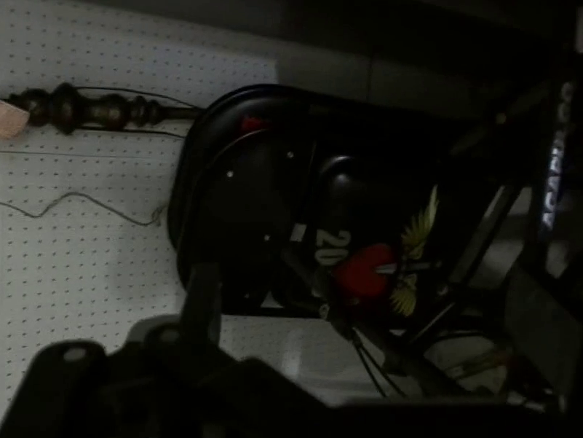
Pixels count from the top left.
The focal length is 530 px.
<question>Range to the folded black chair near (262, 202)?</question>
<answer>939 mm</answer>
<question>what depth is the surface at (110, 264) at</question>
<answer>915 mm</answer>
<question>Which has the larger distance to the camera, the surface at (513, 114) or the surface at (413, 243)?</question>
<answer>The surface at (413, 243)</answer>
<question>How far from the camera would you say the surface at (33, 146) is?</question>
<answer>803 mm</answer>
<question>In this picture, how far from the camera is the surface at (309, 61)?</question>
<answer>1091 mm</answer>
<question>Estimate the distance between the camera and the surface at (334, 363).</question>
<answer>1250 mm</answer>
